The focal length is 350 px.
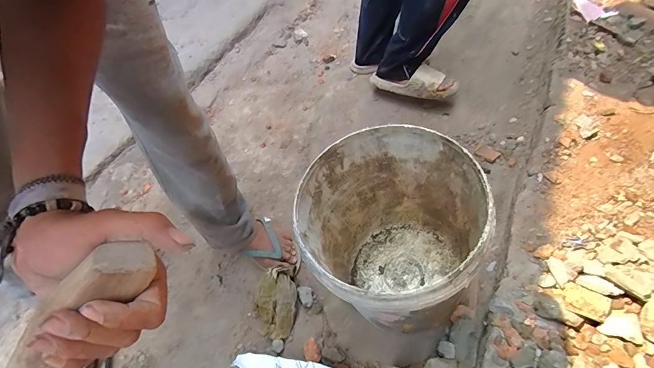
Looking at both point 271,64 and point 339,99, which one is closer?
point 339,99

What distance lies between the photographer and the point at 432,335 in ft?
2.50

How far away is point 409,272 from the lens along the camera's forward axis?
820 millimetres

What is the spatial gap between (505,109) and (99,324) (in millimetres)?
1263

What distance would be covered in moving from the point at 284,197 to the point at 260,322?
1.123 feet

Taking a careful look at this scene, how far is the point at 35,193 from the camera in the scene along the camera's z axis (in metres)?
0.25

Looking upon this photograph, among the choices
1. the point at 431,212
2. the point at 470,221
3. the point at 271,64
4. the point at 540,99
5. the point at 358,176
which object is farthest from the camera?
the point at 271,64

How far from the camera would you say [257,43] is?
4.587 ft

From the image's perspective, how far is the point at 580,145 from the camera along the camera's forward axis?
0.89 metres

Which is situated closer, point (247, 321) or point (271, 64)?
point (247, 321)

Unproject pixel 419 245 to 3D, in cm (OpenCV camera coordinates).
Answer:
(22.4, 14.9, 84.8)

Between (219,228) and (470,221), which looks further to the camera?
(219,228)

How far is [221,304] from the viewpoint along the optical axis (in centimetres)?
85.1

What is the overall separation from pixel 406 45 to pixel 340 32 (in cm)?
49.2

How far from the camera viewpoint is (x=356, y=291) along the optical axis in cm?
48.0

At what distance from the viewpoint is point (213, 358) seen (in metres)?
0.77

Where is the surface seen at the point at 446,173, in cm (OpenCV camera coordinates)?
(21.8, -1.9, 63.4)

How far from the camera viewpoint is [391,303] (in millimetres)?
476

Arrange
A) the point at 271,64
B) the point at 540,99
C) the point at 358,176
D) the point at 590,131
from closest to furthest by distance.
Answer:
the point at 358,176
the point at 590,131
the point at 540,99
the point at 271,64

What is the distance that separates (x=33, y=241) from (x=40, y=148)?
0.08 meters

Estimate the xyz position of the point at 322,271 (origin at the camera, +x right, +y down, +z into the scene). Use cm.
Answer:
(-0.6, 12.7, 50.7)

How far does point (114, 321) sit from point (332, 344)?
1.978 ft

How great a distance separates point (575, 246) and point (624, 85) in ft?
1.99
